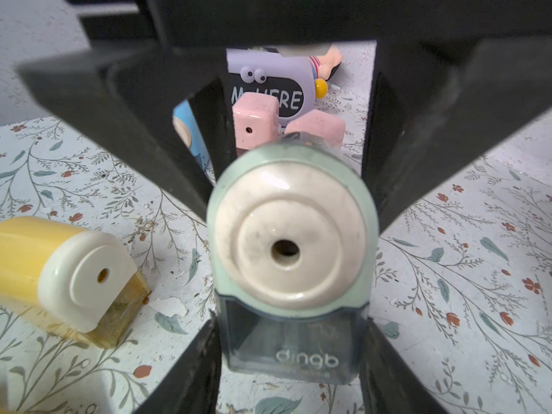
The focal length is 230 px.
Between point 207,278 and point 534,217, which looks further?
point 534,217

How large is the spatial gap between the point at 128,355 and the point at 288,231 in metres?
0.19

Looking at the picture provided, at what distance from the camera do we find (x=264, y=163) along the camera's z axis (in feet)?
0.21

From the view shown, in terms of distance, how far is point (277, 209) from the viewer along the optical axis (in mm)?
63

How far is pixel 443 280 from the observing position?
0.23 m

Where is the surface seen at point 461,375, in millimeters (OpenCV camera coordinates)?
(147, 124, 175)

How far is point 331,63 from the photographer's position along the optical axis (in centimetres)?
51.2

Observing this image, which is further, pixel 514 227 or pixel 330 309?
pixel 514 227

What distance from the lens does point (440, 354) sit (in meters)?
0.18

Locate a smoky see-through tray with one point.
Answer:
(291, 344)

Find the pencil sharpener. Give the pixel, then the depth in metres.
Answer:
[289,233], 0.063 metres

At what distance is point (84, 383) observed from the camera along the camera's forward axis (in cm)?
16.8

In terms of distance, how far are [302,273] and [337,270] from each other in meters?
0.01

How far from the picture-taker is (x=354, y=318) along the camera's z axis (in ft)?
0.26

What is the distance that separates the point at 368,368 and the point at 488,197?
1.208 feet

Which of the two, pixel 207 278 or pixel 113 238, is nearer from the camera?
pixel 113 238

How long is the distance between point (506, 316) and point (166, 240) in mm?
340

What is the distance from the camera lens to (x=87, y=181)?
0.986ft

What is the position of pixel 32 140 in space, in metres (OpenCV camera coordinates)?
(-0.347, -0.089, 0.353)
